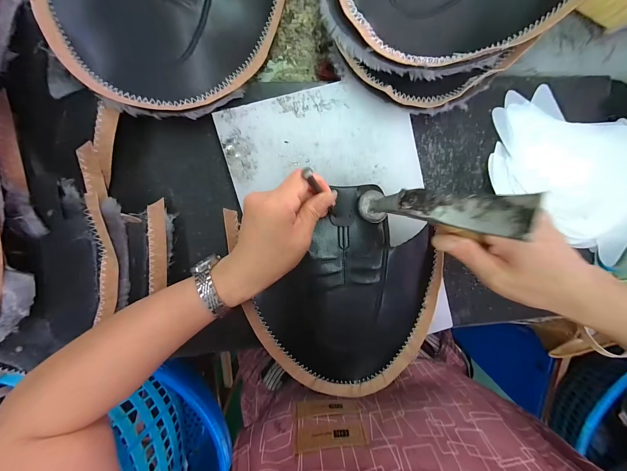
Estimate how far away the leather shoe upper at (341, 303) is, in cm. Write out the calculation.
Endpoints: (428, 224), (303, 384)
Actual size ≈ 22.0 cm
Size in the image = √((428 − 303)² + (384 − 224)²) = 203 px
Focal length ≈ 260 px
Distance = focal length × actual size / size in the image = 260 × 22.0 / 203 = 28.2 cm
